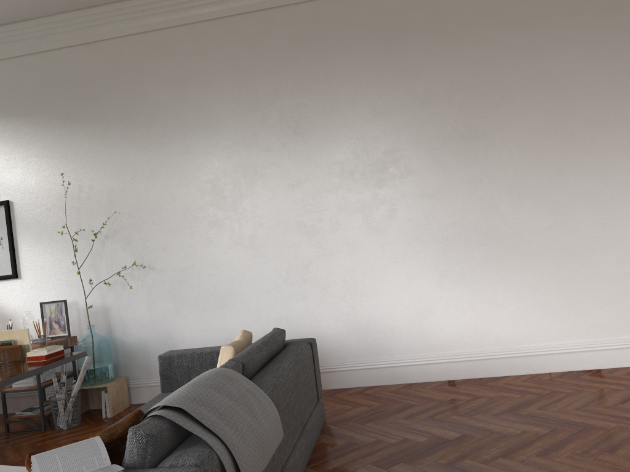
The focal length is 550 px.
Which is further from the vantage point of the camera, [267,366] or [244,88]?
[244,88]

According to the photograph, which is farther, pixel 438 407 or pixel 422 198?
pixel 422 198

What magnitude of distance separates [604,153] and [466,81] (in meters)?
1.35

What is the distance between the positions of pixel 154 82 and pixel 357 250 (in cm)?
260

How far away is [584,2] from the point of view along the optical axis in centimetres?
475

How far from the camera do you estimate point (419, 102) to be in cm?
499

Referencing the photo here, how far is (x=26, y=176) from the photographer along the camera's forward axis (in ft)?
18.5

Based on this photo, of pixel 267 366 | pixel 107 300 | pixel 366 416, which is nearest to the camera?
pixel 267 366

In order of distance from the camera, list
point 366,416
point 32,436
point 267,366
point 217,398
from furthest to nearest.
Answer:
point 32,436 > point 366,416 > point 267,366 > point 217,398

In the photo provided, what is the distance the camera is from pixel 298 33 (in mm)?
5156

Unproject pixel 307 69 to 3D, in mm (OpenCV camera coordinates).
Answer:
(-73, -1682, 5146)

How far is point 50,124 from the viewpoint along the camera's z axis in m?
5.57

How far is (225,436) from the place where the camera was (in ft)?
6.94

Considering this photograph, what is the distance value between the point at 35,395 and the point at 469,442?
4445 millimetres

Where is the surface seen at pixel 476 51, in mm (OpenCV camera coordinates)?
(1451, -1762, 4900)

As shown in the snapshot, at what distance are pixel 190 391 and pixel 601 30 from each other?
15.1 ft

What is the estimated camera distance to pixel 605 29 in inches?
186

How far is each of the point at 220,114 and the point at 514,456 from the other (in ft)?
12.7

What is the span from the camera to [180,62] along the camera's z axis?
534 cm

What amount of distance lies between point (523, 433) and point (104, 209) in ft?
14.1

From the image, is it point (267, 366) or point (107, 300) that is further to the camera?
point (107, 300)

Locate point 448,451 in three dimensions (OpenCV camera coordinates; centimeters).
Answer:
(82, 125, 334)

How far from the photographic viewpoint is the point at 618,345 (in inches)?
187
